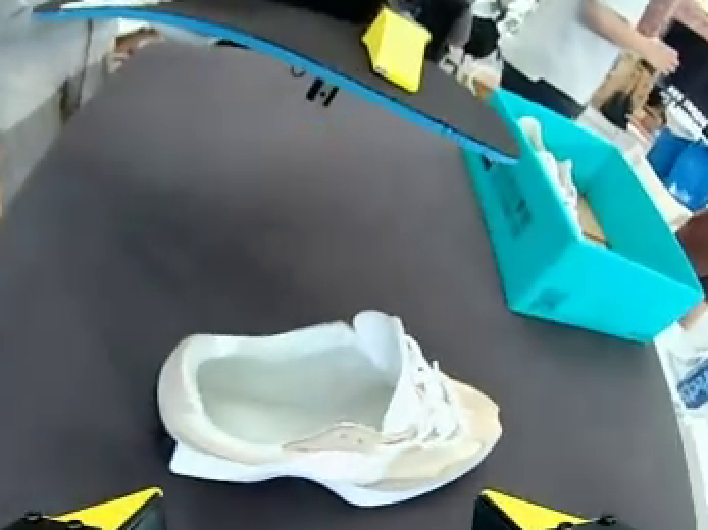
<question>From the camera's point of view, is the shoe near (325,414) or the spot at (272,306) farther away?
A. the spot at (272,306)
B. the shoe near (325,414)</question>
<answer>A</answer>
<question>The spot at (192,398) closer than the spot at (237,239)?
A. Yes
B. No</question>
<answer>A</answer>
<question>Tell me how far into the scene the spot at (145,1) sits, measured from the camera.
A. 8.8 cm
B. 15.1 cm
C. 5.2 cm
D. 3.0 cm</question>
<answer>B</answer>
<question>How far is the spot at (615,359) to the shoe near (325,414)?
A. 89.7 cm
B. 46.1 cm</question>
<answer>B</answer>
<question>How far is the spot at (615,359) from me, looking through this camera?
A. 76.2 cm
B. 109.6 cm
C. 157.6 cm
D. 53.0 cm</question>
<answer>D</answer>
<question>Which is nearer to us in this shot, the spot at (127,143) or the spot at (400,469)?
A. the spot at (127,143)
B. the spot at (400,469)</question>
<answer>B</answer>
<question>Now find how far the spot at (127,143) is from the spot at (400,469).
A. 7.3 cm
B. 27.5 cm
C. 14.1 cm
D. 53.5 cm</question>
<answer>D</answer>
